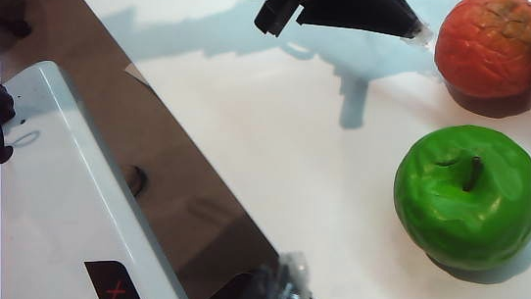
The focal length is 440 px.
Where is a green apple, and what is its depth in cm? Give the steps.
Pixel: (469, 194)
Edge pixels: (418, 246), (518, 146)
Size in the image = sqrt((518 - 418)^2 + (246 - 146)^2) = 141 px
Real size ≈ 7.7 cm
Distance from the camera = focal length * real size / size in the image = 440 * 7.7 / 141 = 24.0 cm
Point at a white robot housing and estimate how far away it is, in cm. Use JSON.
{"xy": [59, 209], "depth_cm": 39.6}
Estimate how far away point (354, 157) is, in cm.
33.6
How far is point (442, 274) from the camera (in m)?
0.279
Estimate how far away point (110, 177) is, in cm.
40.4
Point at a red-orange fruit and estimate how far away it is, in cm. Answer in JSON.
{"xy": [492, 42], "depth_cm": 27.5}
